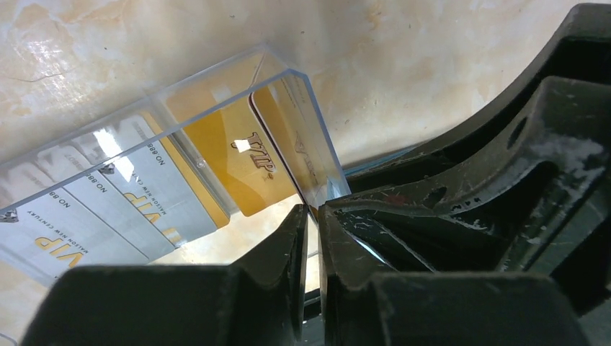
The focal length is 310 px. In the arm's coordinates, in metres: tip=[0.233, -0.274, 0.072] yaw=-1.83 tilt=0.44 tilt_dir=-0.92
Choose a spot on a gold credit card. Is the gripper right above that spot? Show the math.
Gold credit card: at (228, 136)
Where the gripper would land: (292, 174)
Offset right in the image: about -0.033 m
Offset up in the image: about 0.025 m
Image right, in the arm's axes = (cos(yaw), sin(yaw)) = (cos(-1.83), sin(-1.83)) = (-0.256, -0.967)
Image up, in the arm's axes = (-sin(yaw), cos(yaw)) = (0.967, -0.256)
Move = offset right * image right + offset up * image up = -0.033 * (-0.256, -0.967) + 0.025 * (0.967, -0.256) = (0.033, 0.026) m
Goal = tip + move = (0.233, -0.274) + (0.033, 0.026) = (0.266, -0.248) m
Length of the move = sqrt(0.033^2 + 0.026^2) = 0.042 m
Lined up (within 0.02 m)? 0.042 >= 0.02, so no
